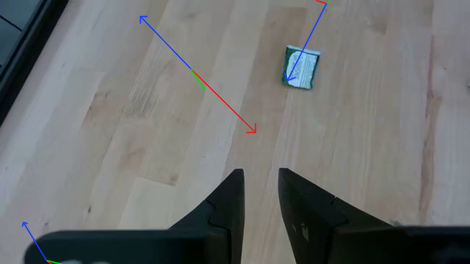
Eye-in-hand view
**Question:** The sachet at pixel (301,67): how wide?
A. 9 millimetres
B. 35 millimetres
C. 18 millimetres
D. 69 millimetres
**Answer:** B.

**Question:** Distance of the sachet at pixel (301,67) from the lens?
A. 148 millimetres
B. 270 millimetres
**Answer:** B.

